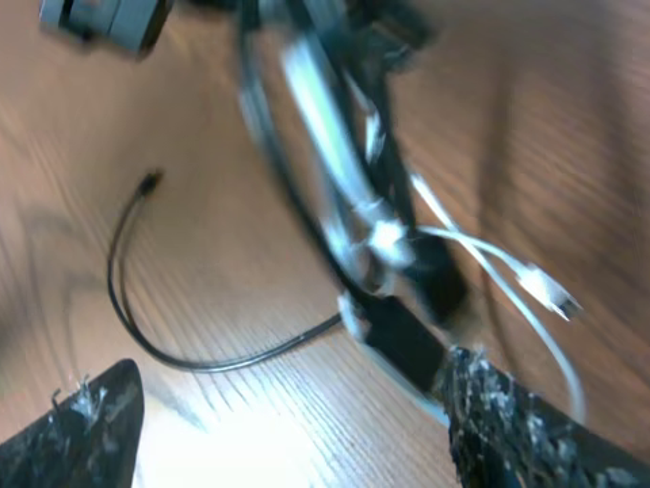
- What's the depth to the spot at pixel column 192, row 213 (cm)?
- 34.4 cm
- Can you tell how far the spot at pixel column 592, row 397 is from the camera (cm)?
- 23.9 cm
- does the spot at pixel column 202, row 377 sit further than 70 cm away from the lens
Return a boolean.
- false
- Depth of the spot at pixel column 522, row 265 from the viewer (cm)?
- 26.3 cm
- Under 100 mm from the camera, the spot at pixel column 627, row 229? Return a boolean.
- false
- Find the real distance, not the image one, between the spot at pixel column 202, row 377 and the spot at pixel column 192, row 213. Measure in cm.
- 12.7 cm
